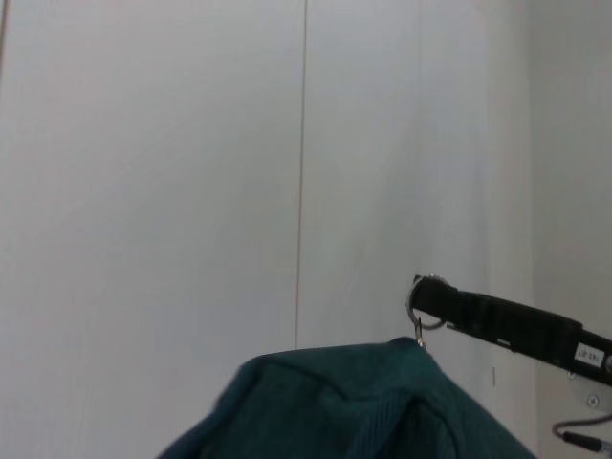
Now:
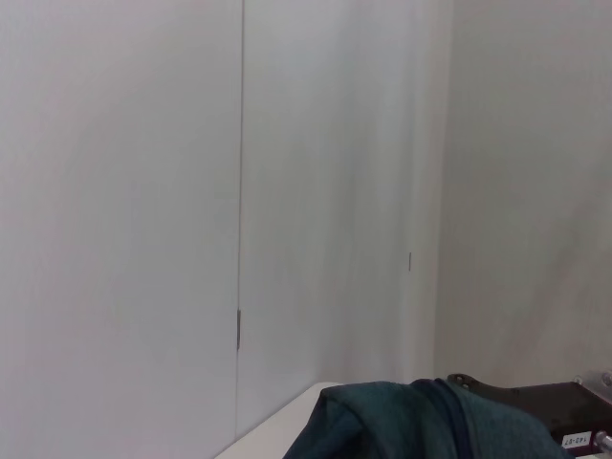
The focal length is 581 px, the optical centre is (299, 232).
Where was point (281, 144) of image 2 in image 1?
[337, 241]
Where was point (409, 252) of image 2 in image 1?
[491, 364]
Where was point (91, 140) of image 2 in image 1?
[167, 221]
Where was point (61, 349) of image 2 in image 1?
[131, 383]
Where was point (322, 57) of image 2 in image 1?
[378, 171]
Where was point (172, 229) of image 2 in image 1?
[231, 300]
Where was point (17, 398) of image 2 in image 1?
[92, 415]
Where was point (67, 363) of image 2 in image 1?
[135, 396]
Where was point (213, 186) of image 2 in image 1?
[270, 269]
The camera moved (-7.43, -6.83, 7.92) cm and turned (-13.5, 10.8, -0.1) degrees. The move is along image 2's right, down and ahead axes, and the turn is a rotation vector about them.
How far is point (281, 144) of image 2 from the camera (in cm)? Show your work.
Same point in image 1: (337, 241)
Lens distortion: small
Without the rotation = (337, 241) rotated by (13.5, -10.8, 0.1) degrees = (226, 101)
Disparity in x = 226 - 281 = -55 px
Pixels from centre = 226 - 299 = -73 px
Depth = (focal length * move right - pixels from centre * move ahead) / disparity = (581 * (-7.43) - (-73) * 7.92) / (-55) = (-4316.83 - (-578.16)) / (-55) = -3738.67 / (-55) = 68.0 cm
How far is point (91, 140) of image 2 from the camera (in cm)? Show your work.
Same point in image 1: (167, 221)
Lens distortion: small
Without the rotation = (167, 221) rotated by (13.5, -10.8, 0.1) degrees = (38, 75)
Disparity in y = 75 - 140 = -65 px
Pixels from centre = 75 - 232 = -157 px
Depth = (focal length * move down - pixels from centre * move ahead) / disparity = (581 * (-6.83) - (-157) * 7.92) / (-65) = (-3968.23 - (-1243.44)) / (-65) = -2724.79 / (-65) = 41.9 cm
